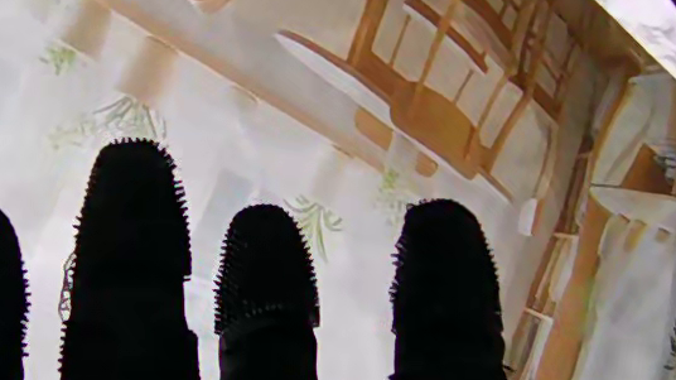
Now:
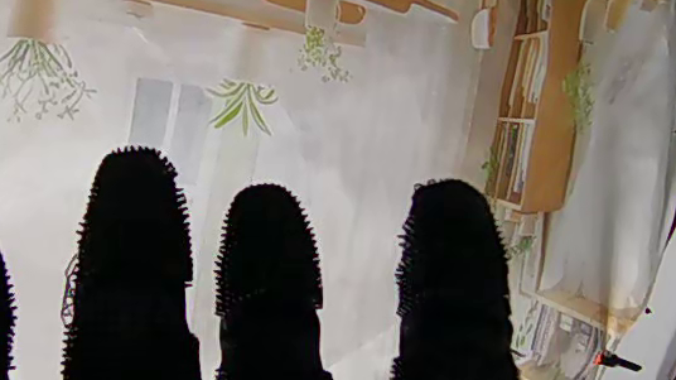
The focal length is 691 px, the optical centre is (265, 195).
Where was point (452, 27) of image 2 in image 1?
[505, 206]
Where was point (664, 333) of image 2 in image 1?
out of view
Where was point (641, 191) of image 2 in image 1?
out of view
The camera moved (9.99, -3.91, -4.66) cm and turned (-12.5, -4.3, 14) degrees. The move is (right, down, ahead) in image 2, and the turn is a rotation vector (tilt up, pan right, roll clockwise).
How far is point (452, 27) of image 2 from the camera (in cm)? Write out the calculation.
Same point in image 1: (505, 206)
Lens distortion: small
With the camera's turn undone = (505, 206) rotated by (12.5, 4.3, -14) degrees = (549, -17)
Disparity in x = 549 − 452 = 97 px
Pixels from centre = 549 − 265 = 284 px
Depth = (focal length × move right − pixels from centre × move ahead) / disparity = (691 × 9.99 − 284 × (-4.66)) / 97 = (6903.09 − (-1323.44)) / 97 = 8226.53 / 97 = 84.8 cm
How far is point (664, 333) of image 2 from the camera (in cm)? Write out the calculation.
Same point in image 1: out of view, so can't triangulate
Estimated depth ≈ 203.5 cm
